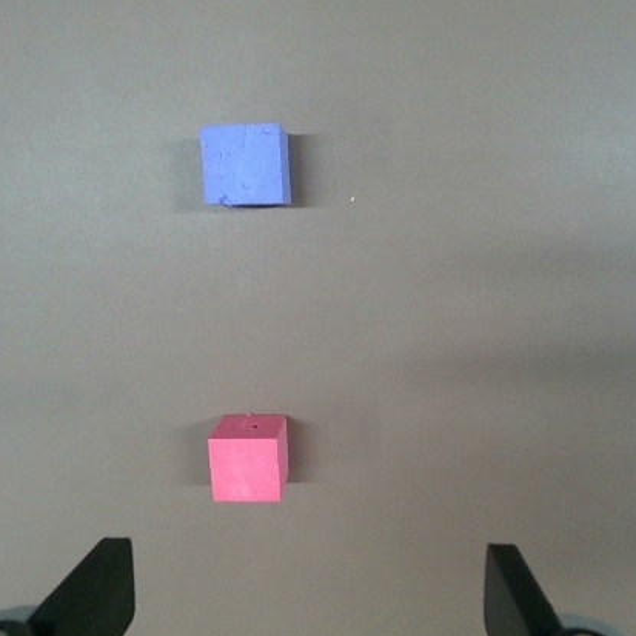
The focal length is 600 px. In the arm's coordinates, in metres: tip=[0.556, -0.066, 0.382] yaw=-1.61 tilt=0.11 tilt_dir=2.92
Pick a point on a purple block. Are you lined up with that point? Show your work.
Purple block: pixel (245, 156)
Where the gripper would land: (345, 338)
Gap right in the picture ≈ -0.072 m
Gap up in the picture ≈ 0.152 m
Picture right, in the arm's axes = (cos(yaw), sin(yaw)) = (cos(-1.61), sin(-1.61)) = (-0.039, -0.999)
Picture up, in the arm's axes = (-sin(yaw), cos(yaw)) = (0.999, -0.039)
Move = gap right · picture right + gap up · picture up = -0.072 · (-0.039, -0.999) + 0.152 · (0.999, -0.039) = (0.155, 0.066) m
New position = tip + move = (0.556, -0.066) + (0.155, 0.066) = (0.711, 0.000) m
Length of the move = √(0.155² + 0.066²) = 0.168 m
Lined up (within 0.02 m)? 0.168 ≥ 0.02, so no
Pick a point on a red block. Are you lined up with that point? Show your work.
Red block: pixel (248, 444)
Where the gripper would land: (345, 338)
Gap right in the picture ≈ -0.082 m
Gap up in the picture ≈ -0.081 m
Picture right, in the arm's axes = (cos(yaw), sin(yaw)) = (cos(-1.61), sin(-1.61)) = (-0.039, -0.999)
Picture up, in the arm's axes = (-sin(yaw), cos(yaw)) = (0.999, -0.039)
Move = gap right · picture right + gap up · picture up = -0.082 · (-0.039, -0.999) + (-0.081) · (0.999, -0.039) = (-0.078, 0.085) m
New position = tip + move = (0.556, -0.066) + (-0.078, 0.085) = (0.478, 0.019) m
Length of the move = √((-0.078)² + 0.085²) = 0.115 m
Lined up (within 0.02 m)? 0.115 ≥ 0.02, so no
